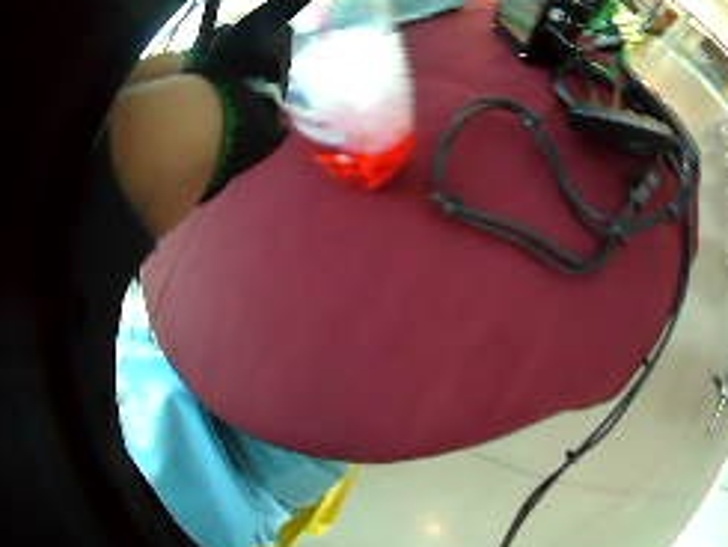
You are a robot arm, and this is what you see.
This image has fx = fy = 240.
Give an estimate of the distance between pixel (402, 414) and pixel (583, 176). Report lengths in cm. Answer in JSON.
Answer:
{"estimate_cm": 23.7}
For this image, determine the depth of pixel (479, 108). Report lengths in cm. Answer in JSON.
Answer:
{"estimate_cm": 15.1}
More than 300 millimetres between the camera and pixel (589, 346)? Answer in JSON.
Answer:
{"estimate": false}
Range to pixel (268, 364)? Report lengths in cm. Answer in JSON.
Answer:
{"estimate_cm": 15.9}
